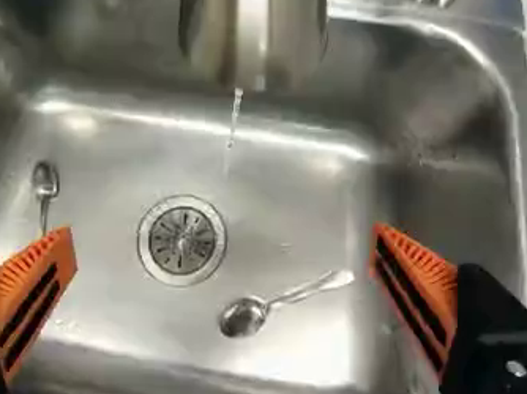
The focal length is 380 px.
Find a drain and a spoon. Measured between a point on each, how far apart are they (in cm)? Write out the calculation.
Drain: at (182, 234), depth ~ 48.9 cm
Spoon: at (245, 314), depth ~ 45.3 cm
Difference in the image plane ~ 11.9 cm
Depth difference = 48.9 - 45.3 = 3.6 cm
Distance = sqrt(difference in the image plane**2 + depth difference**2) = sqrt(11.9**2 + 3.6**2) = 12.4 cm
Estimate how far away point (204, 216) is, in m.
0.495
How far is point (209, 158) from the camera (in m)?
0.507
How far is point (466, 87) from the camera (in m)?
0.342
